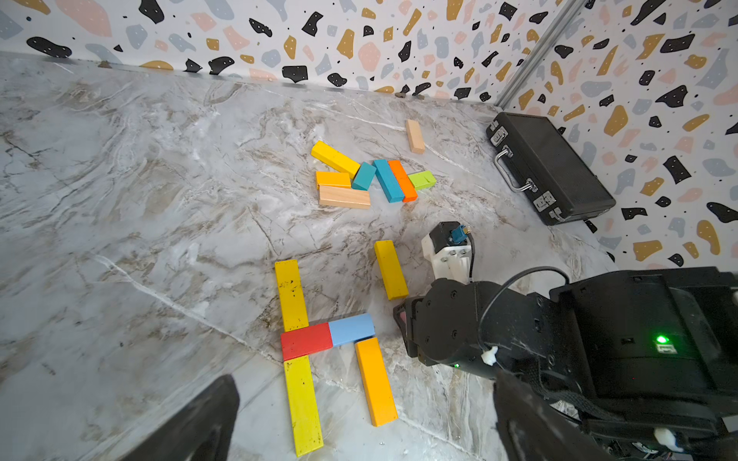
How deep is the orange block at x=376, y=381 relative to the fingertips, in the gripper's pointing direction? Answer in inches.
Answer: 5.9
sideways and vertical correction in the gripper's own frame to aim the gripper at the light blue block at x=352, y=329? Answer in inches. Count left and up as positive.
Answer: (+0.6, -6.5)
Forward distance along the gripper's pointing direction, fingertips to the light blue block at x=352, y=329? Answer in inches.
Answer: 7.6
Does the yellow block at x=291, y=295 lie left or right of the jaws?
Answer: left
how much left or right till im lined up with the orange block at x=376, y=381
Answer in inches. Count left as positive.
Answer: -0.6
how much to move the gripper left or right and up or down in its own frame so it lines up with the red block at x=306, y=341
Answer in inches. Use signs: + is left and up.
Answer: (+2.8, -6.3)
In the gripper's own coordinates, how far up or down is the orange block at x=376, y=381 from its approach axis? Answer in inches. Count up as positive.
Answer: -8.0
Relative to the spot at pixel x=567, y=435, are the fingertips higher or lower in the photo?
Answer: higher
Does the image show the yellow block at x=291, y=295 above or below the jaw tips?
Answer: above
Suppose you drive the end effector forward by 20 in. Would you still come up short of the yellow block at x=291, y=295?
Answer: no
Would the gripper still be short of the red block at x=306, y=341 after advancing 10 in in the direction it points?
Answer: no
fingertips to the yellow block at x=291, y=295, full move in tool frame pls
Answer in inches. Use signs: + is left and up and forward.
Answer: (+3.8, -4.9, +8.2)
